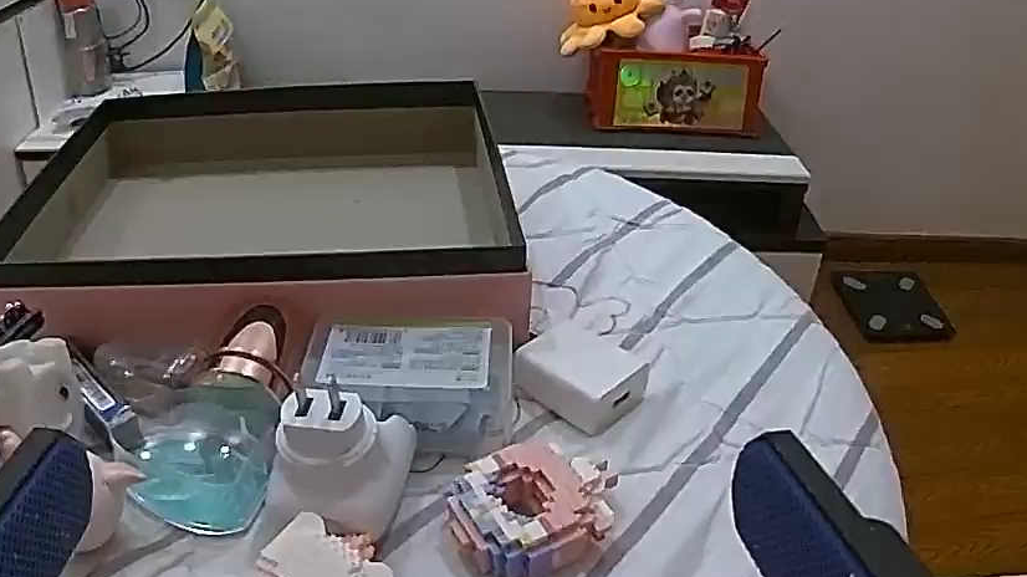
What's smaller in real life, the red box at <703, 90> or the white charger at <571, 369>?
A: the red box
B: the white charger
B
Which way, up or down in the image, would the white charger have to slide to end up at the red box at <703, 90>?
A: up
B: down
A
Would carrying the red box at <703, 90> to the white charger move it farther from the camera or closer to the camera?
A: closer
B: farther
A
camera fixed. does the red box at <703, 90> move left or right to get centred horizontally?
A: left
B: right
A
